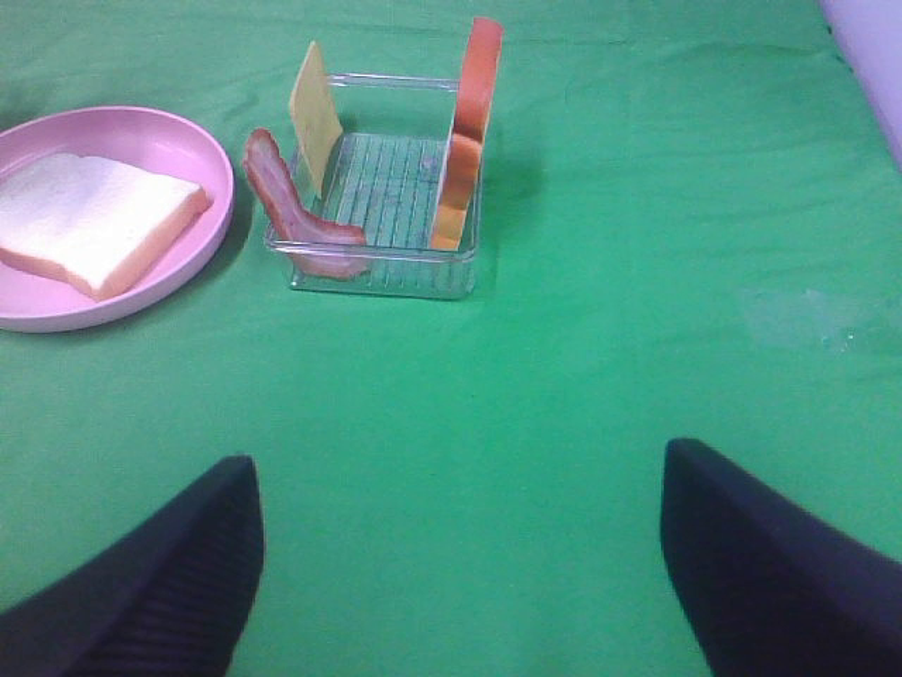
The bacon strip at (264, 165): left or right of the hand?
left
If we only count the gripper's forward direction, how far is the bread slice at (89, 222) from the fingertips?
14.3 inches
How far to go forward till I'm level with the bacon strip at (264, 165)?
13.1 inches
Is the bread slice at (89, 222) further left than the gripper is? (Y/N)
Y
